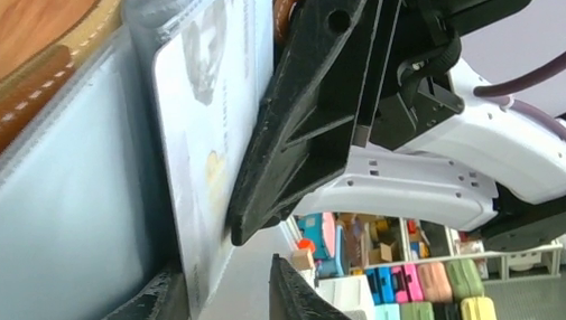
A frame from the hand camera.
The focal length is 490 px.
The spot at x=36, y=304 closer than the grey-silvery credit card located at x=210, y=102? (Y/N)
Y
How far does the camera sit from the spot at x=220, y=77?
It's 11.7 cm away.
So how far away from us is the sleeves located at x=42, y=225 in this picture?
Its depth is about 7.2 cm.
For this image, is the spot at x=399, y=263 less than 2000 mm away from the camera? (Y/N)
N
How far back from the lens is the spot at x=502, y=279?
I'd estimate 453.3 cm.
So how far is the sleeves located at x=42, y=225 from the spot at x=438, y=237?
Around 486.7 cm, point to point.
